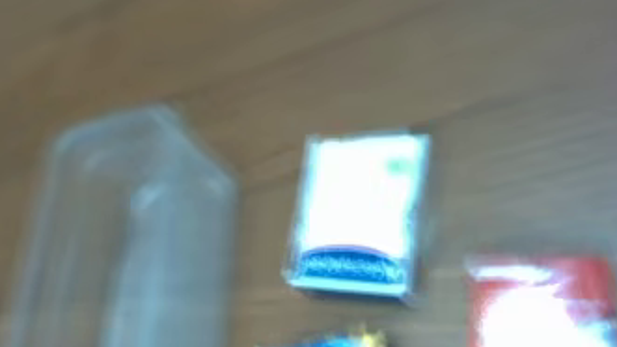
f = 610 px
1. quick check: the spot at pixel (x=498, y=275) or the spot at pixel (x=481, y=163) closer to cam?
spot at pixel (x=498, y=275)
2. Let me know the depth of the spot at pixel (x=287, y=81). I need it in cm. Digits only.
53.4
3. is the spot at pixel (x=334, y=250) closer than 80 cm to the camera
yes
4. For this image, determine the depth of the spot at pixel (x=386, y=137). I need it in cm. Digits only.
46.6
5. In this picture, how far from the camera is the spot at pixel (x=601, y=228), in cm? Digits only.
37.6
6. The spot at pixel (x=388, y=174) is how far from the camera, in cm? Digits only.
41.0
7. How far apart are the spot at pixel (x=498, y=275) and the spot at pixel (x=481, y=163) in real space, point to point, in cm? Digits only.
9.1
